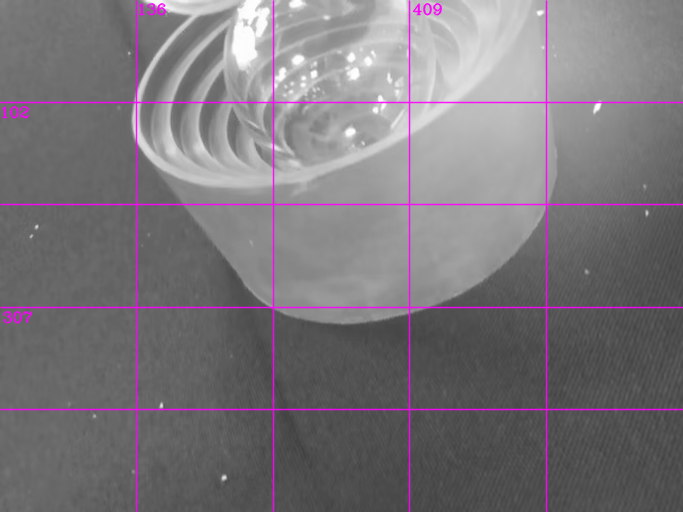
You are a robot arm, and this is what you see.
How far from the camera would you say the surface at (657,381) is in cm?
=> 12.8
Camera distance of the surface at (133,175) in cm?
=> 22.8
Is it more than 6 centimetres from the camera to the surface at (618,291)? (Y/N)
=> Y
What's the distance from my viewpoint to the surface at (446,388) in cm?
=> 14.1
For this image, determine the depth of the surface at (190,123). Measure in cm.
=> 16.2
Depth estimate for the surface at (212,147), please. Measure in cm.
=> 16.0
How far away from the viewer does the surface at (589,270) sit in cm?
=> 14.8
